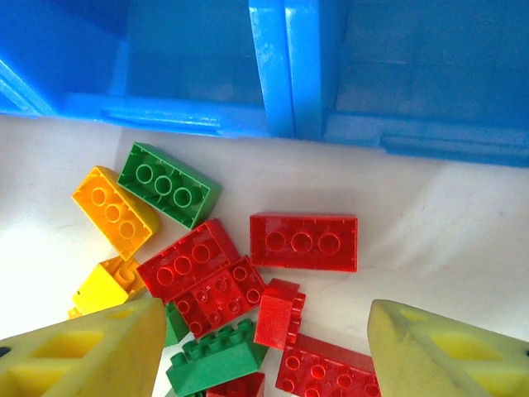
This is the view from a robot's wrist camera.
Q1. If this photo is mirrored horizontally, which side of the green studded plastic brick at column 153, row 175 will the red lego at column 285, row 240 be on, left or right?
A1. Left

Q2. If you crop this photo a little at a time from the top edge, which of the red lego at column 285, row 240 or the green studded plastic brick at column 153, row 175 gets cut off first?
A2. The green studded plastic brick

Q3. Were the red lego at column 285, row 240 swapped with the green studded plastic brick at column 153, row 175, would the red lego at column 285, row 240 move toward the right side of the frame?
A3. No

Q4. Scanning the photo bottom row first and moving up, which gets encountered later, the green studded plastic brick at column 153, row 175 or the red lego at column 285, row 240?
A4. The green studded plastic brick

